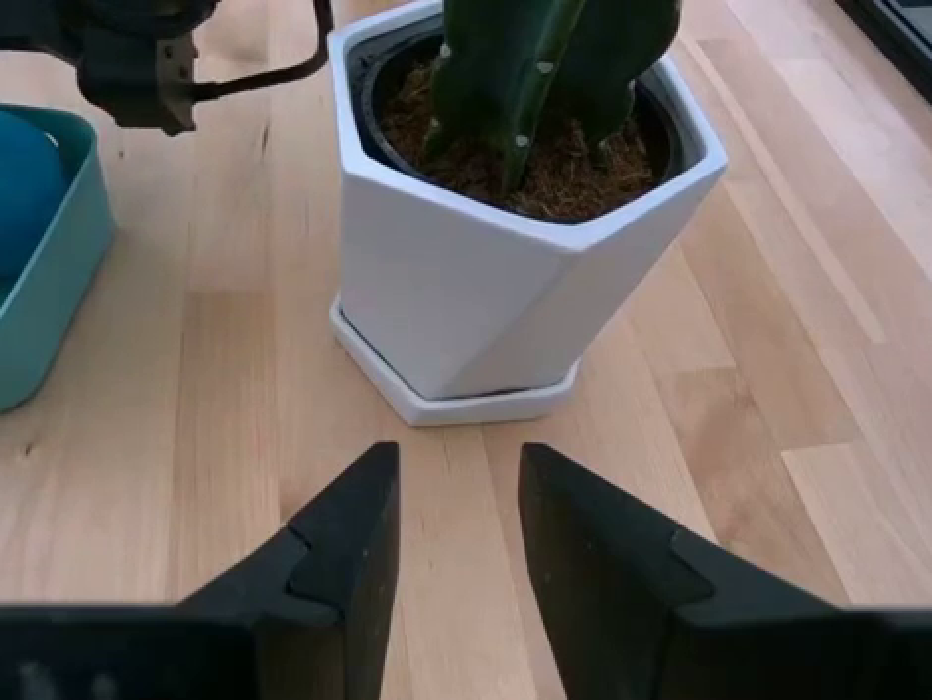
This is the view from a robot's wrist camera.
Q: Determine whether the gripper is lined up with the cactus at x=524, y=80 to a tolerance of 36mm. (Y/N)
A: N
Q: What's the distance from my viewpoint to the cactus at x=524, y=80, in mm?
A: approximately 187mm
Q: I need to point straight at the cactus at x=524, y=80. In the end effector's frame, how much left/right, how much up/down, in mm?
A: 24mm right; 65mm up
